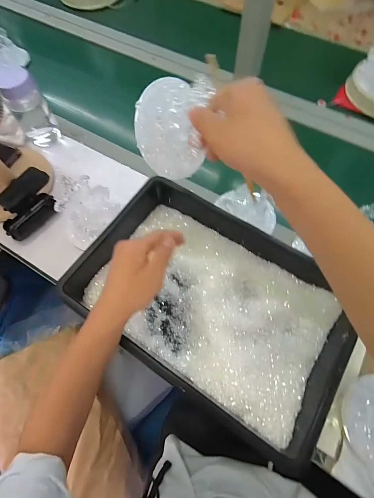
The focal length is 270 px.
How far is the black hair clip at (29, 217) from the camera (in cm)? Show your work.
Edges: (7, 235), (53, 197)
Real size: about 12.2 cm
Size in pixels = sqrt((53 - 7)^2 + (235 - 197)^2) = 60 px
Distance from the camera = focal length * real size / size in pixels = 270 * 12.2 / 60 = 54.9 cm
